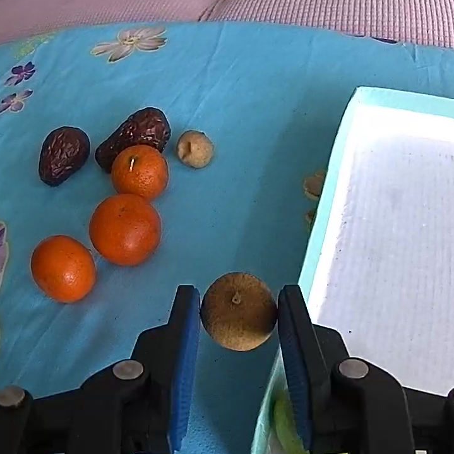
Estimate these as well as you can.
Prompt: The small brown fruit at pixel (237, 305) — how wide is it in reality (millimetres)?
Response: Approximately 25 millimetres.

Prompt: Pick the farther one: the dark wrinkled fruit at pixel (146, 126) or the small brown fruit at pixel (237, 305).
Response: I'd go with the dark wrinkled fruit.

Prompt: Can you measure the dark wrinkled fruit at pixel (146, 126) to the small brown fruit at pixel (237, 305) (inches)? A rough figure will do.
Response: About 6 inches apart.

